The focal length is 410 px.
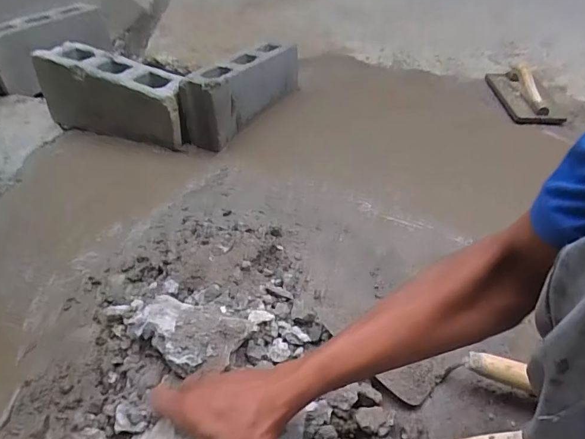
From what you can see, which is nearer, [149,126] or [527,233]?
[527,233]

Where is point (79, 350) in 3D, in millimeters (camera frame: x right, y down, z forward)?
(-312, 195, 657)

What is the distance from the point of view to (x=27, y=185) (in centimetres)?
101.2

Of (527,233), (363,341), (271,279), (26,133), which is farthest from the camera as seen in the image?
(26,133)

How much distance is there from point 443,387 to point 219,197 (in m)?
0.587

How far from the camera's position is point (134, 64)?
3.561ft

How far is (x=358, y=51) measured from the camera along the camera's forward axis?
1443mm

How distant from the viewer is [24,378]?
63.9 centimetres

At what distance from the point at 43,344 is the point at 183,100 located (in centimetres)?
59.8

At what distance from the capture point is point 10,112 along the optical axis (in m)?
1.293

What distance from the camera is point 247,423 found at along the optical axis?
0.351m

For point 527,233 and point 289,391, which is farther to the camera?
point 289,391

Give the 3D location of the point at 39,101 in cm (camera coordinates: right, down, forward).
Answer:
(-75.7, -35.8, 133.7)

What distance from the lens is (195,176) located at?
38.78 inches

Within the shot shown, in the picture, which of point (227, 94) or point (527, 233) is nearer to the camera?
point (527, 233)

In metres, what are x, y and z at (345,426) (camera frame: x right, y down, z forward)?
(0.069, 0.261, 0.520)

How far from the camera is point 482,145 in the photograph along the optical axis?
991 millimetres

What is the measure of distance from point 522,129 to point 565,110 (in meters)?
0.153

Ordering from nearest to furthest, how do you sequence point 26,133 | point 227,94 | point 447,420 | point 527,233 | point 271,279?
point 527,233
point 447,420
point 271,279
point 227,94
point 26,133

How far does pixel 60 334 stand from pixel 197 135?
1.874ft

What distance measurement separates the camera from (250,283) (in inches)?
26.67

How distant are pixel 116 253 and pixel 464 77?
3.536 feet
